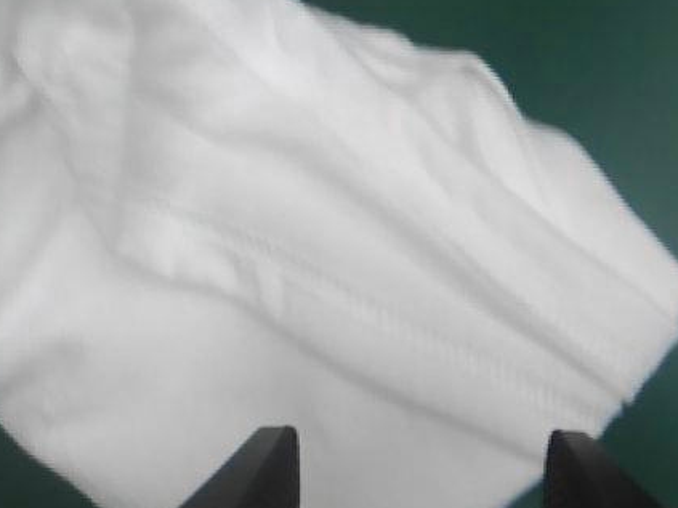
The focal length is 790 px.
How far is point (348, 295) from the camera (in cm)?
21.2
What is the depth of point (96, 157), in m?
0.235
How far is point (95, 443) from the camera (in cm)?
22.5
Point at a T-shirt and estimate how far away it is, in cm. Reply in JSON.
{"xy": [271, 266], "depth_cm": 21.8}
